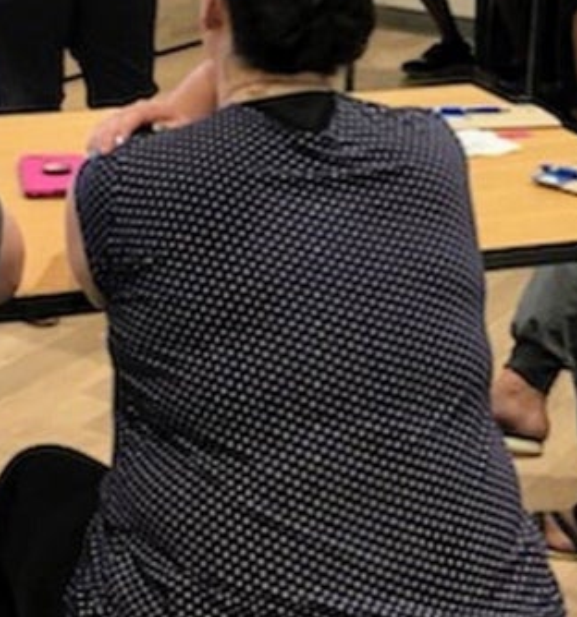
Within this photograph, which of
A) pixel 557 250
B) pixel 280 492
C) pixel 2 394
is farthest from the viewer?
pixel 2 394

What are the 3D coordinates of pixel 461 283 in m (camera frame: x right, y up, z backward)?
(0.16, 0.02, -1.50)

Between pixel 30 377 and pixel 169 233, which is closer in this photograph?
pixel 169 233

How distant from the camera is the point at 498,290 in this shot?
159 inches

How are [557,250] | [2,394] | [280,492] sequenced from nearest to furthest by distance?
[280,492]
[557,250]
[2,394]

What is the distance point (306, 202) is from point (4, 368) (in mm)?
2078

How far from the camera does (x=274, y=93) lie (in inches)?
61.4

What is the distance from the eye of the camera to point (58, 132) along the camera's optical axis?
2356 mm

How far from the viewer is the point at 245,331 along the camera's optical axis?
4.64ft

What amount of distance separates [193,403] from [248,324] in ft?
0.27

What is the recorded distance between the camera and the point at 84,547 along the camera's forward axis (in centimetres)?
162

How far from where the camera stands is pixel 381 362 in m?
1.43

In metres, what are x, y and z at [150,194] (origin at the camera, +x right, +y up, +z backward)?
(-0.12, 0.10, -1.46)

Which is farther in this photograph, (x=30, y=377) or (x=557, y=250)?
(x=30, y=377)

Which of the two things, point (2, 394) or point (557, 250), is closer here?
point (557, 250)

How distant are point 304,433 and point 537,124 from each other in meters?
1.25

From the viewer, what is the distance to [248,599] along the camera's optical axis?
140 cm

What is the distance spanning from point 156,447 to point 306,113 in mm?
328

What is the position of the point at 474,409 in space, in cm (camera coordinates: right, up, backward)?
(16, -9, -149)

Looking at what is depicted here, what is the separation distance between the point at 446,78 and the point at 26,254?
4.13 meters

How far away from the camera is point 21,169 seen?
2190 mm

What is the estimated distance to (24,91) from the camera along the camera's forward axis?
3.42 metres

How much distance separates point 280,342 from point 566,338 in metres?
1.40
